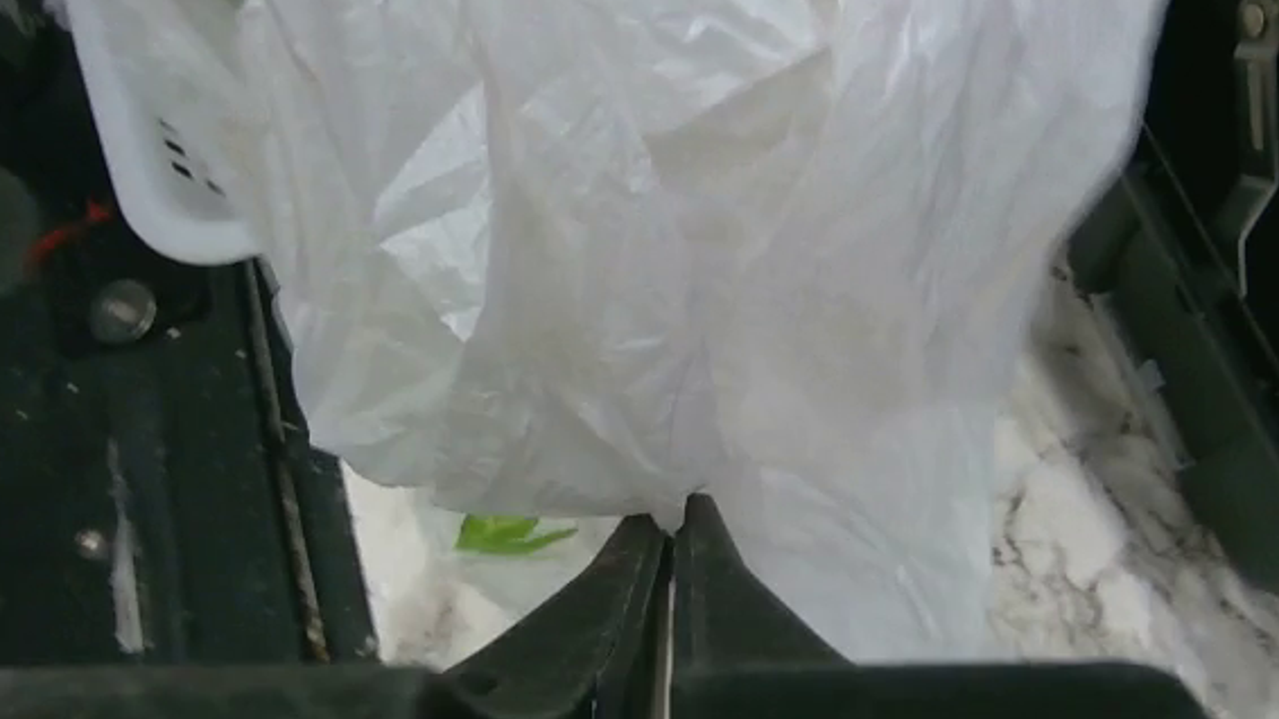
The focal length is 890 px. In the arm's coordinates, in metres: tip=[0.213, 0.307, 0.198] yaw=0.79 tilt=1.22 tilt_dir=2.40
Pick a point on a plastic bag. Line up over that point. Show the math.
Plastic bag: at (541, 55)
Where the gripper would land: (674, 515)
Gap right in the image ~ -0.012 m
Gap up in the image ~ 0.053 m
Image right, in the arm's axes = (cos(yaw), sin(yaw)) = (cos(0.79), sin(0.79)) = (0.704, 0.710)
Image up, in the arm's axes = (-sin(yaw), cos(yaw)) = (-0.710, 0.704)
Move = gap right * image right + gap up * image up = -0.012 * (0.704, 0.710) + 0.053 * (-0.710, 0.704) = (-0.046, 0.029) m
New position = tip + move = (0.213, 0.307) + (-0.046, 0.029) = (0.167, 0.336) m
Distance to move = sqrt((-0.046)**2 + 0.029**2) = 0.054 m
Lined up to begin with (within 0.02 m)? 0.054 >= 0.02, so no
